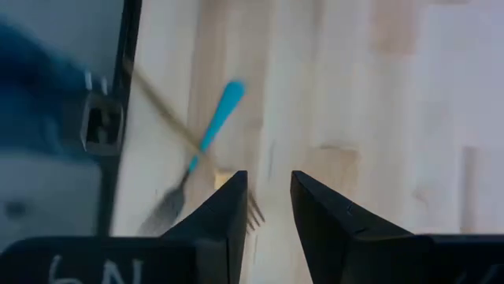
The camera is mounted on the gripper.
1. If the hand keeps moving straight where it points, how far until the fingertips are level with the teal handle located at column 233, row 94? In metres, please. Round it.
0.15 metres
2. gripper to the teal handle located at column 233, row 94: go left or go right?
left
